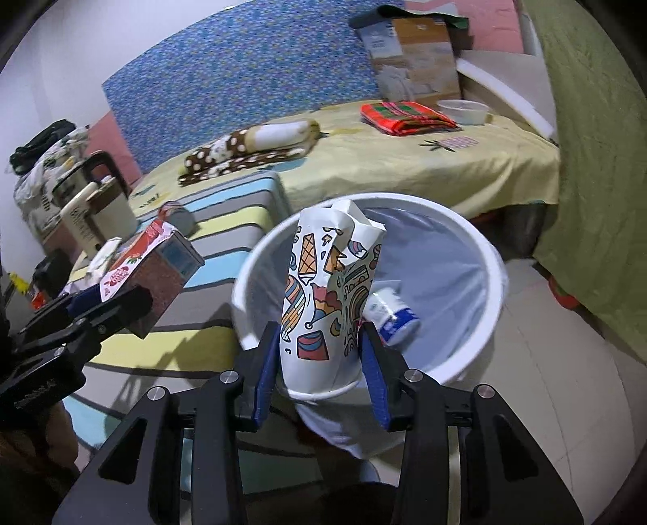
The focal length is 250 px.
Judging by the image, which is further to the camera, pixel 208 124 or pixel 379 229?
pixel 208 124

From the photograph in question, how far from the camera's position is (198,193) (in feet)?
1.617

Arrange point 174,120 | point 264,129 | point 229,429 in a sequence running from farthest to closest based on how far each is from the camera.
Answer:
point 174,120
point 264,129
point 229,429

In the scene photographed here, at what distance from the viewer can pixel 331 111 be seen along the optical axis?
113.1 cm

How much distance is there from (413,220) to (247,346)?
224mm

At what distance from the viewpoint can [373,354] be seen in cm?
9.0

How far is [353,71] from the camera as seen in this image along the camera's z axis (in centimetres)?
107.5

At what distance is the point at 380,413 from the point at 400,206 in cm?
25.1

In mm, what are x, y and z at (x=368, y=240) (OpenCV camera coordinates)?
(21, -11, 97)

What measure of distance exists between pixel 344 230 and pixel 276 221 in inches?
11.96

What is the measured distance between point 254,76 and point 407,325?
4.775 ft

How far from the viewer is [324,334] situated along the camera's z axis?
89 millimetres

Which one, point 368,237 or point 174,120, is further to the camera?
point 174,120

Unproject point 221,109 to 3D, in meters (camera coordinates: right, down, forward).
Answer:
(-0.554, -0.928, 1.162)

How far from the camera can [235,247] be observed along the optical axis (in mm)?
287

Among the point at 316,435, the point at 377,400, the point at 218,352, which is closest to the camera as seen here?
the point at 377,400

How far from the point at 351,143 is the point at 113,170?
2.182 feet

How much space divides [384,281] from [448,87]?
3.696ft

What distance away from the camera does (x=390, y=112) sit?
30.02 inches

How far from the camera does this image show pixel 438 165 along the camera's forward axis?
50.5 cm

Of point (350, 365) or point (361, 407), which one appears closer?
point (350, 365)

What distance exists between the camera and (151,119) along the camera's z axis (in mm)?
1100

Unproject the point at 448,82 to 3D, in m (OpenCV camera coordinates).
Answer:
(0.619, -0.867, 0.795)
